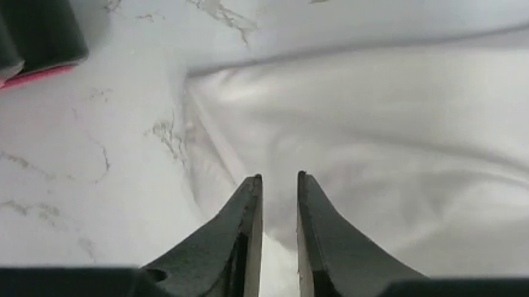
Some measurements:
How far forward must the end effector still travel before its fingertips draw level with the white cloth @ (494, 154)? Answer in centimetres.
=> That'd be 7.1cm.
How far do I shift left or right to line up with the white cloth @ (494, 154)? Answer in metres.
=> Just about 0.118m to the right.
